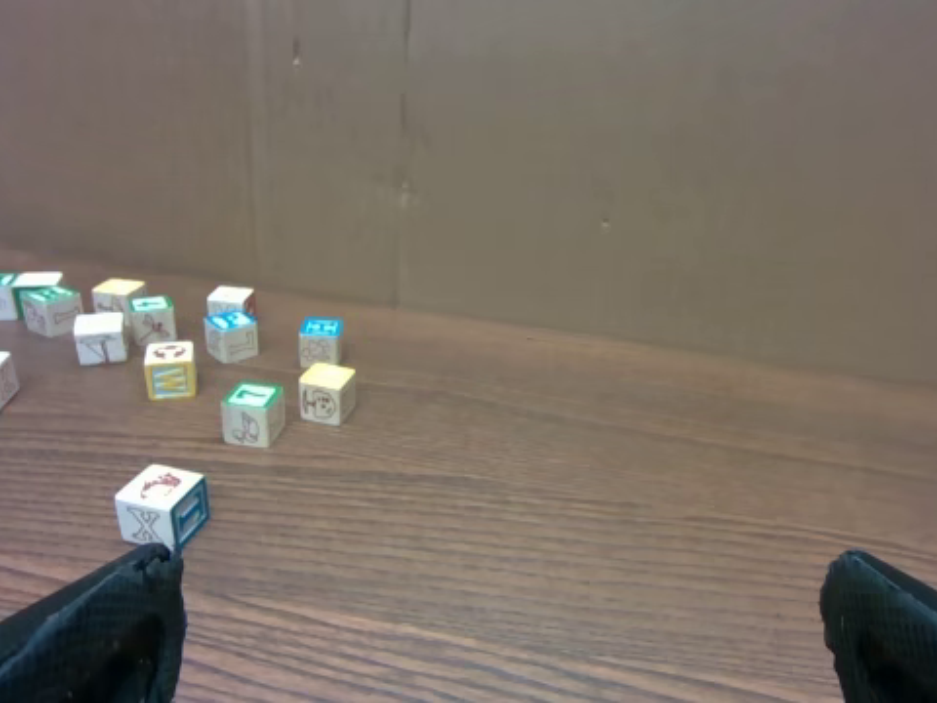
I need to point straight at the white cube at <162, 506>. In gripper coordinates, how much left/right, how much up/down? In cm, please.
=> Left by 17.9 centimetres / down by 13.0 centimetres.
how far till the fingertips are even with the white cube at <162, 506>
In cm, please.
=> Around 17.9 centimetres.
